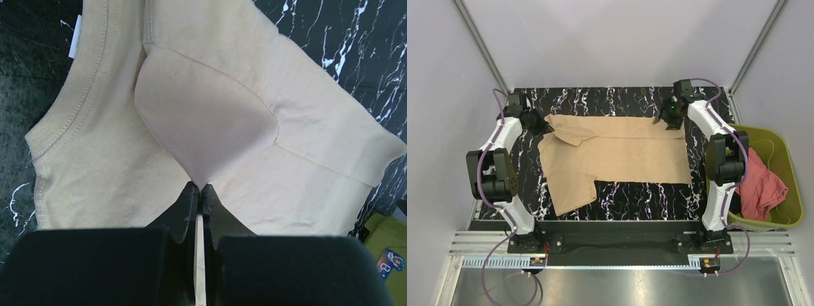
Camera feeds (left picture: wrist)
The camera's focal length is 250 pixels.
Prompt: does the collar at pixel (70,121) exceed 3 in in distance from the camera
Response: Yes

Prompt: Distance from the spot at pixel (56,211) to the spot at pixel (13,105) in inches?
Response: I get 3.6 in.

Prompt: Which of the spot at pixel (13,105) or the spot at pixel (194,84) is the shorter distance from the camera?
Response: The nearer one is the spot at pixel (13,105).

